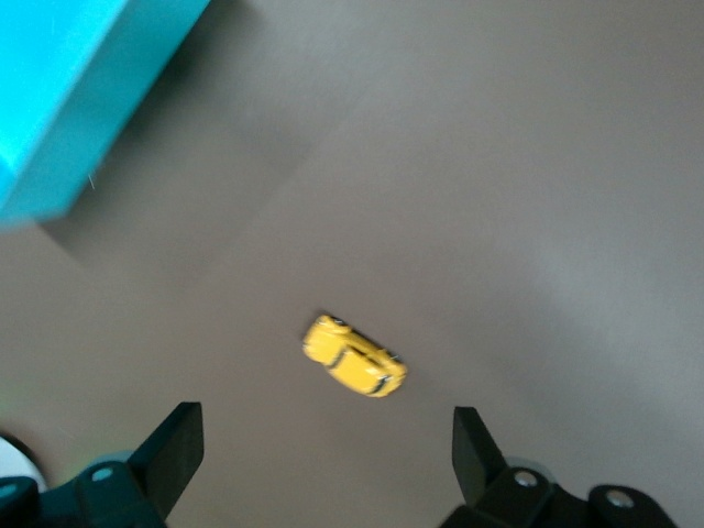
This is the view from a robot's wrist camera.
How long is it, the yellow beetle car at column 365, row 367? (in m) Just the number.
0.110
Exceeds 0.02 meters in width: the yellow beetle car at column 365, row 367? Answer yes or no.
Yes
